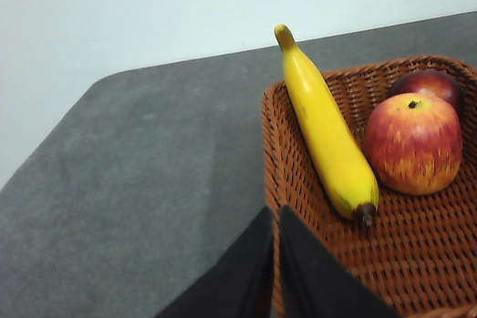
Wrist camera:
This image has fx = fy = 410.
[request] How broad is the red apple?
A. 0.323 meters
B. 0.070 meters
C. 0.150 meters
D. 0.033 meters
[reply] B
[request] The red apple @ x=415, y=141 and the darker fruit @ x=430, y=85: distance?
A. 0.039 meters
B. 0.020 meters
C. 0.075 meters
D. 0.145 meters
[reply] C
